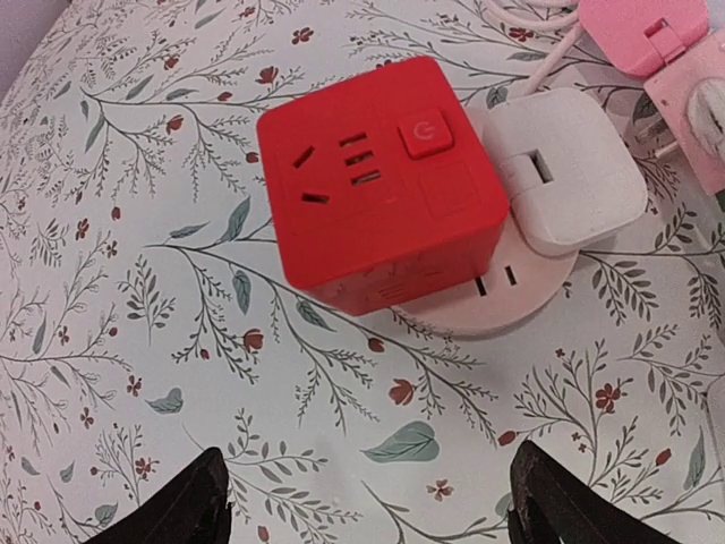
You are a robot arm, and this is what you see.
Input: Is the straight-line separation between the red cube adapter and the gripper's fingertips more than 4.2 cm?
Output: yes
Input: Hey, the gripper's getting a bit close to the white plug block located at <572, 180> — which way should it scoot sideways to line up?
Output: right
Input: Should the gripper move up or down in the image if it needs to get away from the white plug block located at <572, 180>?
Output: down
